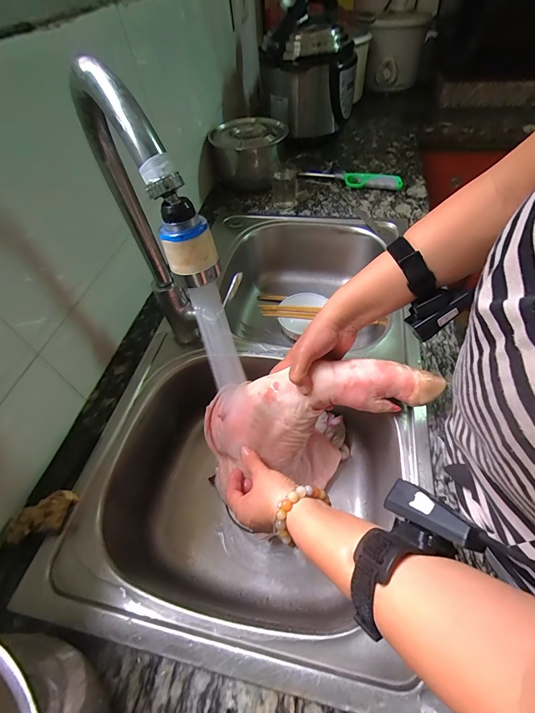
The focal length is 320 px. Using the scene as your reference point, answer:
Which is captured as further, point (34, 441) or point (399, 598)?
point (34, 441)

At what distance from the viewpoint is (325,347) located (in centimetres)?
38.9

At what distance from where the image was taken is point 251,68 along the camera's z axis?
1.055 m

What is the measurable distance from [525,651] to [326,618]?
28.0 cm

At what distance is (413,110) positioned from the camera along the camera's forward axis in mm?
1078

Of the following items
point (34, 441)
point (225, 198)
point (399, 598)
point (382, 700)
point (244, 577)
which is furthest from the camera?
point (225, 198)

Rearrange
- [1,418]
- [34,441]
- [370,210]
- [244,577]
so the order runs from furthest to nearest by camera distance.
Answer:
[370,210] → [244,577] → [34,441] → [1,418]

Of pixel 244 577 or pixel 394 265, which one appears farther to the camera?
pixel 244 577

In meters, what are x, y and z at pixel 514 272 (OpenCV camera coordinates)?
(0.137, -0.047, 0.180)

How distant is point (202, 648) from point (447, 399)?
0.399m

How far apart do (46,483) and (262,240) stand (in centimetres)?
59.1

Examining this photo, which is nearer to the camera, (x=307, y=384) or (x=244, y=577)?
(x=307, y=384)

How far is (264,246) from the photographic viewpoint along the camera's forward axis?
0.738 metres

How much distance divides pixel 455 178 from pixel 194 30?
2.940ft

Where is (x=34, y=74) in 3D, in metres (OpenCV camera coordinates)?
(-0.230, -0.279, 0.320)

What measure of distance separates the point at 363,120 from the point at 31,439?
128.5cm

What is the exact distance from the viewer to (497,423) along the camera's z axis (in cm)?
16.8

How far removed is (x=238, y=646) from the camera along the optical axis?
300mm

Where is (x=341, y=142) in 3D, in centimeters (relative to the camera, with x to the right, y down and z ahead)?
(22.5, -64.7, 98.2)

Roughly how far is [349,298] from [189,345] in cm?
27.1

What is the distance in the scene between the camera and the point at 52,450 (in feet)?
1.406

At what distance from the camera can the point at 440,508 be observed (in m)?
0.254

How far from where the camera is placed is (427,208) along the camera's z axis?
73.4 cm
